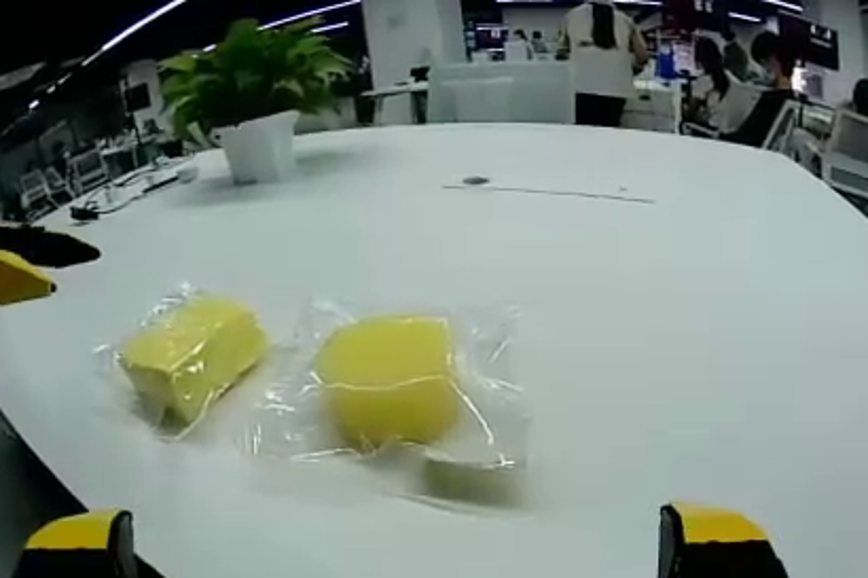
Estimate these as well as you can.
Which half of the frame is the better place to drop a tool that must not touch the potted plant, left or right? Right.
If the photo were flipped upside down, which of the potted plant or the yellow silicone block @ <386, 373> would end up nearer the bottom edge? The potted plant.
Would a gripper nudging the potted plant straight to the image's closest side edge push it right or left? Left.
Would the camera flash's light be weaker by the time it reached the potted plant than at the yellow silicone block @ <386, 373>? Yes.
